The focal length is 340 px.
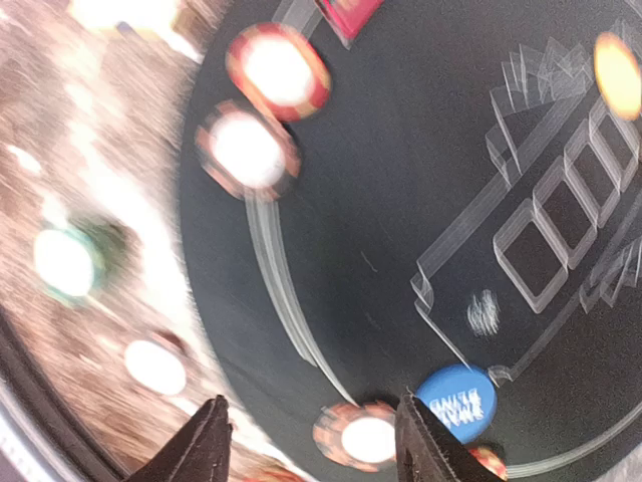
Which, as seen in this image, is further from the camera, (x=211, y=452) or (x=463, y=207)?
(x=463, y=207)

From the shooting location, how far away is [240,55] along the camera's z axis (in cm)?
14.9

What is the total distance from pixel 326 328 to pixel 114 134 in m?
0.156

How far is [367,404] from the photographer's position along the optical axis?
0.165 m

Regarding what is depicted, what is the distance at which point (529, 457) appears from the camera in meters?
0.166

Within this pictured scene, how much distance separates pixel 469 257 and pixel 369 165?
6.9cm

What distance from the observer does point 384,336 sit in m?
0.164

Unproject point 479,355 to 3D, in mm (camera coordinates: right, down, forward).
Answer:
(90, 61, 163)

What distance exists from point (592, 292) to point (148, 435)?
0.285m

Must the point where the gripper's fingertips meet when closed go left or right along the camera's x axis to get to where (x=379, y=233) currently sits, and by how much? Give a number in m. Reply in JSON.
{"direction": "right", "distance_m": 0.032}

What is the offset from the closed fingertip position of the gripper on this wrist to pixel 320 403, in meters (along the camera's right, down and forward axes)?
(0.004, 0.032, 0.072)

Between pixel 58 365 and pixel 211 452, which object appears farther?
pixel 58 365

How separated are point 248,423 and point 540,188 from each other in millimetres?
206

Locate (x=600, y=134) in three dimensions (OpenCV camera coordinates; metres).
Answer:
(0.182, -0.068, 0.156)

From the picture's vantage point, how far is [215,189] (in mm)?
162

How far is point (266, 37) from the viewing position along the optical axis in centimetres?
14.8

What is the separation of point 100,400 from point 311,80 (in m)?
0.219

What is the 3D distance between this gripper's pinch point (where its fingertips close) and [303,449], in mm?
97

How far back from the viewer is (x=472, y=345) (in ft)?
0.535

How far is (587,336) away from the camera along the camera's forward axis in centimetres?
16.2

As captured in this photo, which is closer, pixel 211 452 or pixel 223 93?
pixel 211 452

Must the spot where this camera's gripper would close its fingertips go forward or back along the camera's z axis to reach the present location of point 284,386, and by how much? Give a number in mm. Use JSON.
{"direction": "forward", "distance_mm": 72}

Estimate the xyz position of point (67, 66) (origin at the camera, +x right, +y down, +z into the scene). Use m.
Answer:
(-0.158, -0.113, 0.163)

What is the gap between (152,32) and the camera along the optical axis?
15.3 cm

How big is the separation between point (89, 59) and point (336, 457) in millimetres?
276
